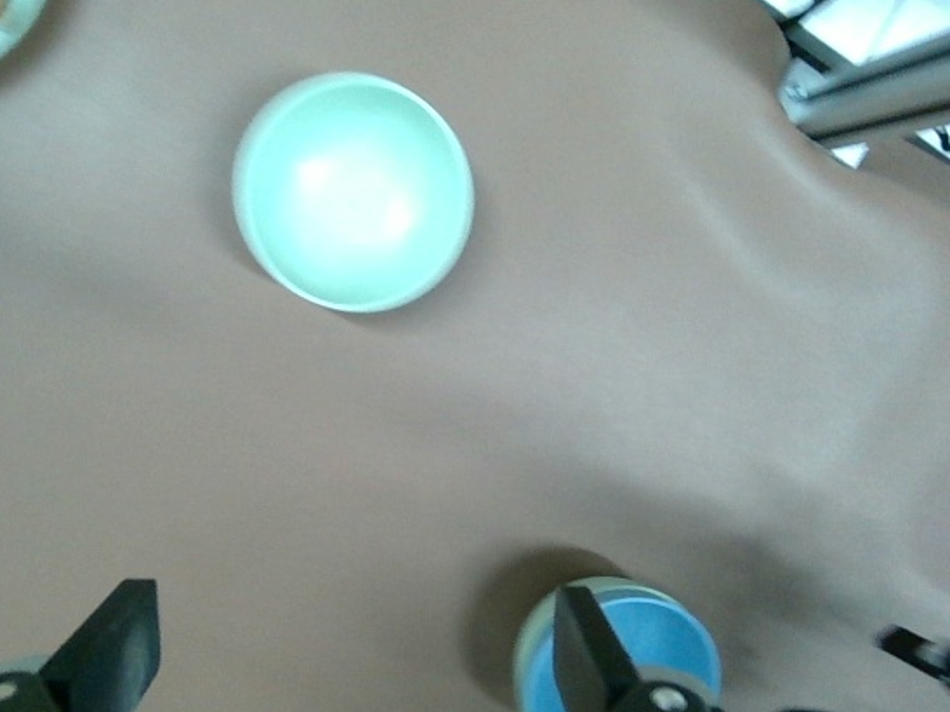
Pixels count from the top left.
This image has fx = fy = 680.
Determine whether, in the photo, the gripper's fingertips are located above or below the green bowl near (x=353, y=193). Below
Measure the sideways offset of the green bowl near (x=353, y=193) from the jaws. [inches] Left 0.8 inches
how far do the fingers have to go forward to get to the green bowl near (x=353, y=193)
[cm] 28.5 centimetres
